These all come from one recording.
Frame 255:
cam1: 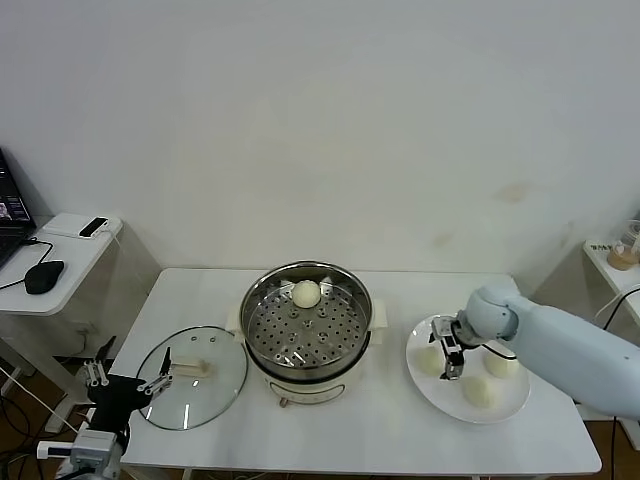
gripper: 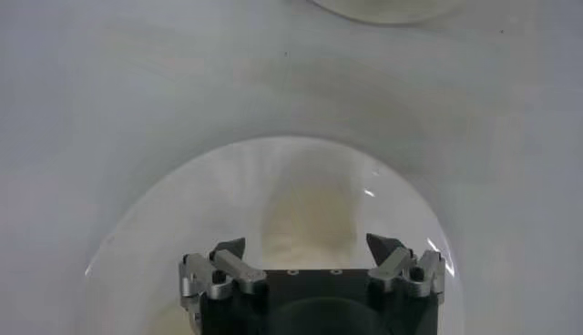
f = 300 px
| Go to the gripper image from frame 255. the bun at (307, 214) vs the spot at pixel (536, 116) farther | the spot at pixel (536, 116) |
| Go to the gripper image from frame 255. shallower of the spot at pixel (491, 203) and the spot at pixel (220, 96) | the spot at pixel (220, 96) |
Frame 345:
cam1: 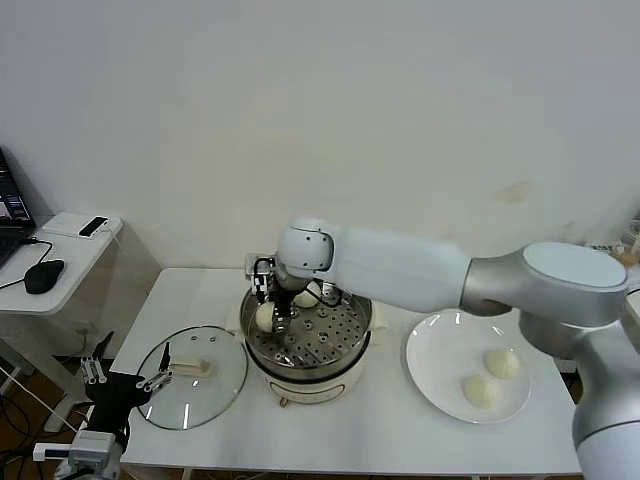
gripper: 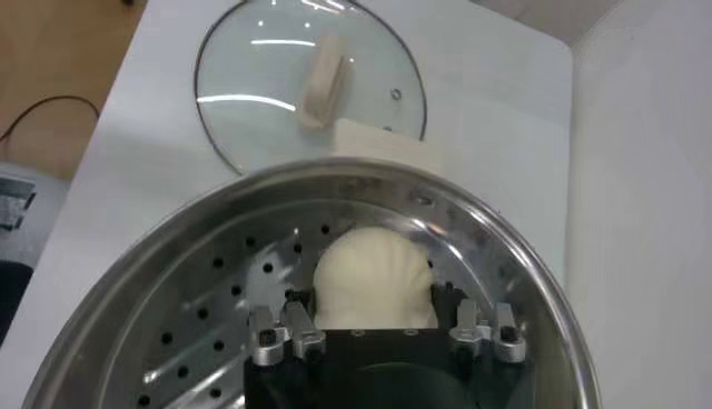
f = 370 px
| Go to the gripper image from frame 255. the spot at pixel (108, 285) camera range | 8.7 inches |
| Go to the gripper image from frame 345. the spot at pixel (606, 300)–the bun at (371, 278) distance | 15.4 inches |
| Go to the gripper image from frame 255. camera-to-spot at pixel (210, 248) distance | 9.5 inches |
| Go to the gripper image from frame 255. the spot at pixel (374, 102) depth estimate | 10.7 inches |
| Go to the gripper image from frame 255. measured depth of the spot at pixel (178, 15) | 9.4 inches |
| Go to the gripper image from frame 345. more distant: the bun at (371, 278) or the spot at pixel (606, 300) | the spot at pixel (606, 300) |
